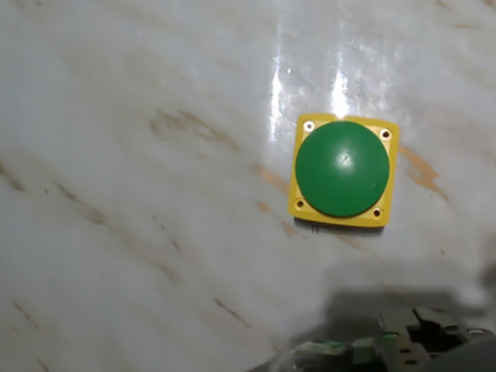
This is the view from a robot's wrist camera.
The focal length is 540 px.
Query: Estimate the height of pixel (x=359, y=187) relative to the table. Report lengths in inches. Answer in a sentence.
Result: Its height is 3 inches.
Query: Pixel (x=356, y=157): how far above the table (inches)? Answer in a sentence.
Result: It's 3 inches up.
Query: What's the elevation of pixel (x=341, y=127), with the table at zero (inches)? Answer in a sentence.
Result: It's 3 inches up.
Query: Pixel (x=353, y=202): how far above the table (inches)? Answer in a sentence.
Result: Its height is 3 inches.
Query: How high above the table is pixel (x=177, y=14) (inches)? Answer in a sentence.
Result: Its height is 0 inches.
